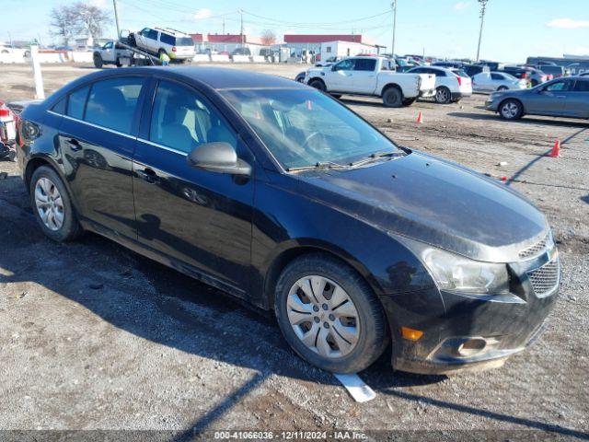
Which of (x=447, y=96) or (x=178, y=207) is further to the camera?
(x=447, y=96)

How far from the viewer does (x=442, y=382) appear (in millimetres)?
2941

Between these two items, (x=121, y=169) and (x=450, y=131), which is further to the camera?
(x=450, y=131)

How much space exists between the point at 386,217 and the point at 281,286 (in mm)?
805

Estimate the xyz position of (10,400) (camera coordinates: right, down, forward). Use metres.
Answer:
(-1.58, 0.99, 2.66)

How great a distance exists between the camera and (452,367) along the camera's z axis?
2.64 meters

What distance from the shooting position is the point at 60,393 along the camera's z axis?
2736mm

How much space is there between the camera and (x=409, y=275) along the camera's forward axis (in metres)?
2.53

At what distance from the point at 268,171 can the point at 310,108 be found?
1145mm

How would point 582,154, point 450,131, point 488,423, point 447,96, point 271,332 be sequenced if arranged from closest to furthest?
point 488,423 → point 271,332 → point 582,154 → point 450,131 → point 447,96

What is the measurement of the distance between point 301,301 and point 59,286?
219 centimetres

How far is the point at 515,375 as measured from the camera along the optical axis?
9.93 feet

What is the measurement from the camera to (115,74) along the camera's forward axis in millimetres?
4160

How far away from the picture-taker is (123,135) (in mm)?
3809

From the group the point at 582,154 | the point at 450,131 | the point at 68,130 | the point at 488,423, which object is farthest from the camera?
the point at 450,131

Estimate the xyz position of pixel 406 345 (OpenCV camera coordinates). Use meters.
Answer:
(0.62, 0.69, 2.64)

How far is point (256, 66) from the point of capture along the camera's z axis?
159 feet

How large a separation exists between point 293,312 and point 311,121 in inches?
61.9

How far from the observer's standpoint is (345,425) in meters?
2.55

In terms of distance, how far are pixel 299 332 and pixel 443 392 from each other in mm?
925

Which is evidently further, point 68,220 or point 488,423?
point 68,220

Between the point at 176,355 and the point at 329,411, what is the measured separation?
1.07 meters

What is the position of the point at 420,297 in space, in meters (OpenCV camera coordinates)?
(0.66, 0.40, 2.52)
